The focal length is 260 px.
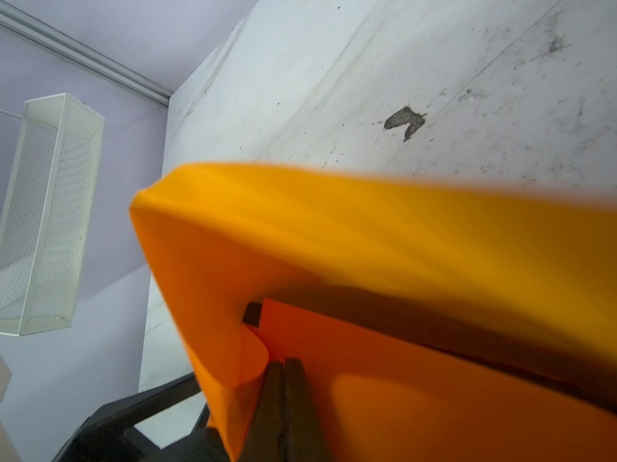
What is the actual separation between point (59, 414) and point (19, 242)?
291 millimetres

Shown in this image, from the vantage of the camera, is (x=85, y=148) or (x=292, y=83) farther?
(x=85, y=148)

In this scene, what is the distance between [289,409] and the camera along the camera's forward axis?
0.232ft

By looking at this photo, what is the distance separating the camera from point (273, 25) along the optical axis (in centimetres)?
35.5

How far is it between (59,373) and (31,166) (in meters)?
0.34

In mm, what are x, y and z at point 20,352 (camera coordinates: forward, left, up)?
(392, 479, -190)

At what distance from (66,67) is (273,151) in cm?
50.3

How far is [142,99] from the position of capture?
571 mm

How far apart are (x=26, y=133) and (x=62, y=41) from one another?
0.631ft

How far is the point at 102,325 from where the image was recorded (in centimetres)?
48.2

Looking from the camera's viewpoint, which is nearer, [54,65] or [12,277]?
[12,277]

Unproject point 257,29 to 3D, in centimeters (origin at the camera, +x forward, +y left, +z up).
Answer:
(37.9, 7.8, 28.4)

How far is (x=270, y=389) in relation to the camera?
0.254 feet

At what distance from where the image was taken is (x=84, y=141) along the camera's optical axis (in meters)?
0.38

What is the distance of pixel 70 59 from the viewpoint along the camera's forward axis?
463mm

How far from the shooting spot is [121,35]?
457 millimetres

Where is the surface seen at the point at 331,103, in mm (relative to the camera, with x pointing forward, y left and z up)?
(271, -23, 124)

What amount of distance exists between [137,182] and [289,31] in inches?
17.51

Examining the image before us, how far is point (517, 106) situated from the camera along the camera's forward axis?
0.18 metres

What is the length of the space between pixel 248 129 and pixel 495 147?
286 millimetres

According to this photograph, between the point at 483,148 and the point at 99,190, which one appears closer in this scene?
the point at 483,148

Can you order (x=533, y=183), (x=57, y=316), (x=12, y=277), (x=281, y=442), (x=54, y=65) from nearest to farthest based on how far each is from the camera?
(x=281, y=442)
(x=533, y=183)
(x=57, y=316)
(x=12, y=277)
(x=54, y=65)

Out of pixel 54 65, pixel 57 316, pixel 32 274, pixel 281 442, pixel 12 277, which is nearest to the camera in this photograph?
pixel 281 442
